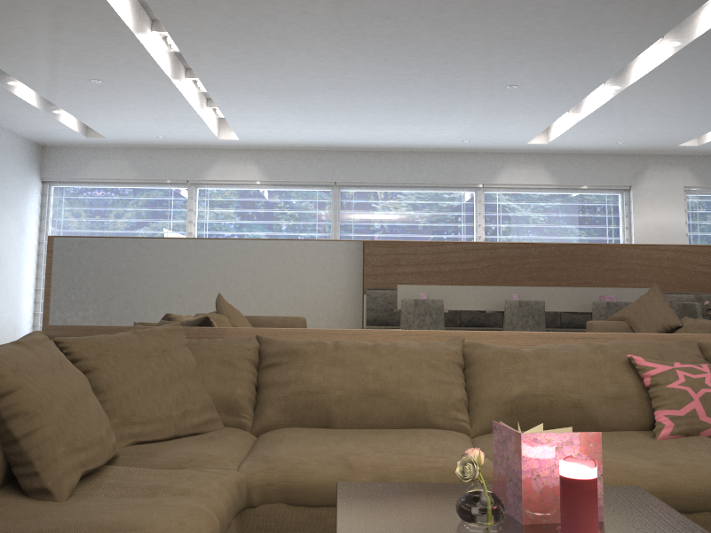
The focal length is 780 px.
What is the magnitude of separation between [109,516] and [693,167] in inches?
366

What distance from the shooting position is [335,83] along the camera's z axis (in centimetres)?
630

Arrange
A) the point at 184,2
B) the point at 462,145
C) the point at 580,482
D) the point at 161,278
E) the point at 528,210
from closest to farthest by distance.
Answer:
the point at 580,482 < the point at 161,278 < the point at 184,2 < the point at 462,145 < the point at 528,210

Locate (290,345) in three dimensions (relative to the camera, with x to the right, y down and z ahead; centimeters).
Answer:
(-21, 26, 260)

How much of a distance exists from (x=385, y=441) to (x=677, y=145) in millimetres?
7691

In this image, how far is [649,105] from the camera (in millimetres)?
6931

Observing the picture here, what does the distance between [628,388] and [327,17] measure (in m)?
3.09

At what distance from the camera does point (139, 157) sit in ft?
30.6

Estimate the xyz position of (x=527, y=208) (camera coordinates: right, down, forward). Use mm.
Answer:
(2093, -705, 9560)

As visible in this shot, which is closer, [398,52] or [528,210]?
[398,52]

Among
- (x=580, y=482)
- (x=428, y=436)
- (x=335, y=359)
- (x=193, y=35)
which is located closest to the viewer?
(x=580, y=482)

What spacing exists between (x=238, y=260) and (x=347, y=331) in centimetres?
47

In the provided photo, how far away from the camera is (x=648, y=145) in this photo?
8.88 m

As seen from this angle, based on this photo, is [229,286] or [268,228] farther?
[268,228]

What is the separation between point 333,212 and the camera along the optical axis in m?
9.47

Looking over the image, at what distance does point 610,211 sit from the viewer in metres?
9.58

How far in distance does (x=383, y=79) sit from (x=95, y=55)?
220 cm

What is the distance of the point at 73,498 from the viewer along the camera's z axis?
1.66 meters

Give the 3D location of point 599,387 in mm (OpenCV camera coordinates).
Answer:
(758, 374, 2507)

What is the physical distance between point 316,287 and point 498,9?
2541 mm

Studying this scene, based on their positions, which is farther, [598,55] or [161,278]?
[598,55]

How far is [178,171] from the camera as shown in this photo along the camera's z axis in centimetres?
933

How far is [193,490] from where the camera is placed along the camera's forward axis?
68.5 inches
